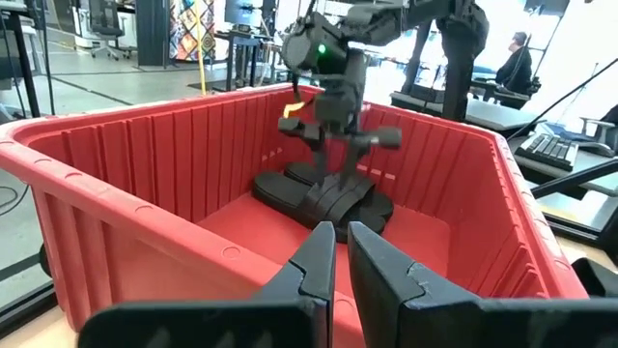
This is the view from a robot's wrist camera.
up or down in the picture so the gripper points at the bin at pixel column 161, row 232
Down, in the camera frame.
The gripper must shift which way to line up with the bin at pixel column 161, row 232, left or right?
left
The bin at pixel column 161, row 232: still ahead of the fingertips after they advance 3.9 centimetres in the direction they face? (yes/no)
Yes
